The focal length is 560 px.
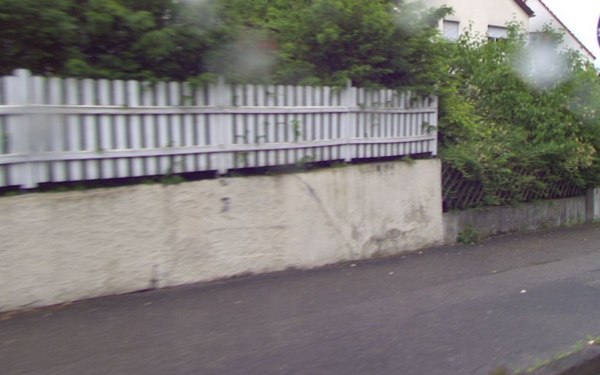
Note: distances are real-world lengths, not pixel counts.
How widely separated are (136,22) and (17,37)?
992mm

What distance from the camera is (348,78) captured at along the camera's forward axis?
6.60 meters

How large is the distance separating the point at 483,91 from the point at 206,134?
21.5ft

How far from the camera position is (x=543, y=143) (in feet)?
32.4

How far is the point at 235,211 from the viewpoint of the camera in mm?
5855

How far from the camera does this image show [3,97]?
4.60m

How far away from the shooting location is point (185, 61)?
5771 millimetres

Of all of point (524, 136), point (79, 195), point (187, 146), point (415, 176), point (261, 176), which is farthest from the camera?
point (524, 136)

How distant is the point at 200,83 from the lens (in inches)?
213

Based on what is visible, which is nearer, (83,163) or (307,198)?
(83,163)

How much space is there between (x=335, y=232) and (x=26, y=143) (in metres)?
3.47

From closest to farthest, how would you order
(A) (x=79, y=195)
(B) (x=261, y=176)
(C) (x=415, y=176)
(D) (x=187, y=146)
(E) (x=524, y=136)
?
(A) (x=79, y=195) < (D) (x=187, y=146) < (B) (x=261, y=176) < (C) (x=415, y=176) < (E) (x=524, y=136)

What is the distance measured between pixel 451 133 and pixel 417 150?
2.55 feet

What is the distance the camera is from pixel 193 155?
5.56m

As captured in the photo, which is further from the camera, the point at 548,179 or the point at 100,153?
the point at 548,179

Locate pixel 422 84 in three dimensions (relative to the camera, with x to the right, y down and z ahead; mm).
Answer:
(1832, -1472, 8146)

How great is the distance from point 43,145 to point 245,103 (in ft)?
6.56

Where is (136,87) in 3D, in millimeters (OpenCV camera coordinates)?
(-1512, -890, 5149)

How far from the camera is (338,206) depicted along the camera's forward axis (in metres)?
6.69

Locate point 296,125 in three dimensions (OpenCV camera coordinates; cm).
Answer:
(-4, -68, 630)

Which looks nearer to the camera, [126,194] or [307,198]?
[126,194]

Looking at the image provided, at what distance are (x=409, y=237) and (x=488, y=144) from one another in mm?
2517

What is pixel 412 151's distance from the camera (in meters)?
8.06
